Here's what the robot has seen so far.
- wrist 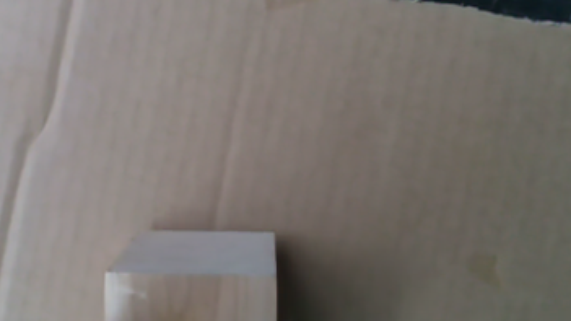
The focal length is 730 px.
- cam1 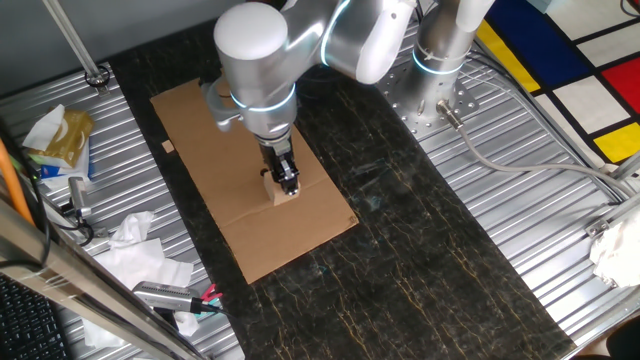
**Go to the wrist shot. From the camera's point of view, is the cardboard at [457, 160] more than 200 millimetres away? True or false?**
true

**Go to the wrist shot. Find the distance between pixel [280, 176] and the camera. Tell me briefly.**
I'd estimate 310 millimetres.

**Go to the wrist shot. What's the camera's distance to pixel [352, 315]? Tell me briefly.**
Looks like 314 millimetres.

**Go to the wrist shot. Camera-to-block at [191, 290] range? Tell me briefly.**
That's 186 millimetres.

